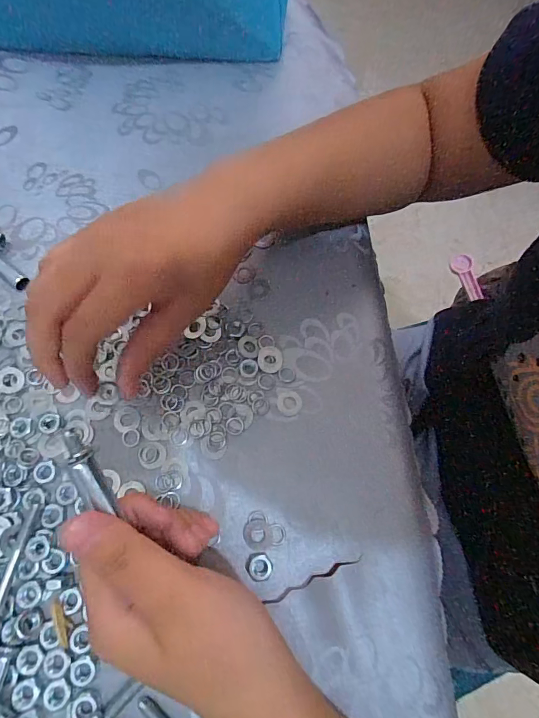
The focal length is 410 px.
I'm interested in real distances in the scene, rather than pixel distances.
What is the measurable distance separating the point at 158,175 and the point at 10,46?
0.19 m

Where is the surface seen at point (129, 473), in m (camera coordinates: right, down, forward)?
(-0.084, 0.069, 0.247)

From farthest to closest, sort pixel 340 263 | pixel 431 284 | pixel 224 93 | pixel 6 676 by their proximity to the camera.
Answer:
1. pixel 431 284
2. pixel 224 93
3. pixel 340 263
4. pixel 6 676

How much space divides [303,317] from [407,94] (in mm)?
182

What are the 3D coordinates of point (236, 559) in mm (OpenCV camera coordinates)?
(-19, 115, 233)

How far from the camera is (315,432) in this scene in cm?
26.1

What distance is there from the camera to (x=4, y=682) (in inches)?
8.12

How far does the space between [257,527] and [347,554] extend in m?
0.06

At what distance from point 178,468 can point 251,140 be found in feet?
0.88

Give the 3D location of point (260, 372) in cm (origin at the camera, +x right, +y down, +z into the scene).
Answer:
(-0.6, 0.9, 27.0)

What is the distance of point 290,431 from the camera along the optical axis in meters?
0.26

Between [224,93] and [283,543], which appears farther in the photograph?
[224,93]

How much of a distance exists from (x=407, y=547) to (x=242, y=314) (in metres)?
0.18

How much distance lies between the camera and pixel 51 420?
25.2cm

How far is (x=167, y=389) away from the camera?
263mm

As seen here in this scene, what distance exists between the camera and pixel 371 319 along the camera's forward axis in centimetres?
29.2

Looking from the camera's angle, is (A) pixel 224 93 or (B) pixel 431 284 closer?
(A) pixel 224 93

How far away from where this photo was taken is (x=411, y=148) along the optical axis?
0.939ft

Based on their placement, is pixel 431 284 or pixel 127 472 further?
pixel 431 284

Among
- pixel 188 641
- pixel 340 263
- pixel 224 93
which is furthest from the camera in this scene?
pixel 224 93

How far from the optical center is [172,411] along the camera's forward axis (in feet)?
0.85

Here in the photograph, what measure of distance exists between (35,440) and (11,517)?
45mm

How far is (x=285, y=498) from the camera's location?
0.25 m
